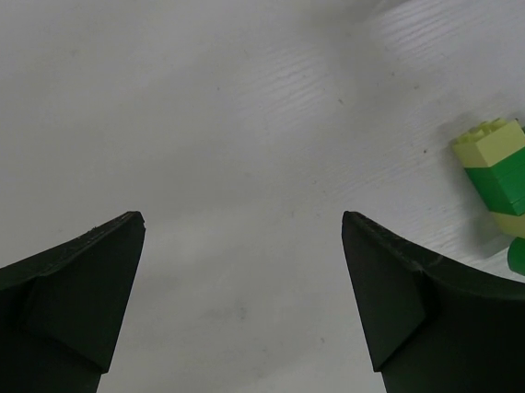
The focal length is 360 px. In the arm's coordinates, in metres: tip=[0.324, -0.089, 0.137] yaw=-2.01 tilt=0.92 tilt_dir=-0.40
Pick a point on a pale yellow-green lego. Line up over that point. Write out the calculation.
Pale yellow-green lego: at (494, 140)
Where the gripper would land: (254, 205)
Gap right in the picture ≈ 0.162 m
Gap up in the picture ≈ 0.044 m
Picture right, in the arm's axes = (cos(yaw), sin(yaw)) = (cos(-2.01), sin(-2.01)) = (-0.425, -0.905)
Picture up, in the arm's axes = (-sin(yaw), cos(yaw)) = (0.905, -0.425)
Move = gap right × picture right + gap up × picture up = 0.162 × (-0.425, -0.905) + 0.044 × (0.905, -0.425) = (-0.029, -0.165) m
New position = tip + move = (0.324, -0.089) + (-0.029, -0.165) = (0.295, -0.254) m
Length of the move = √((-0.029)² + (-0.165)²) = 0.168 m
Lined up already (within 0.02 m)? 0.168 ≥ 0.02, so no
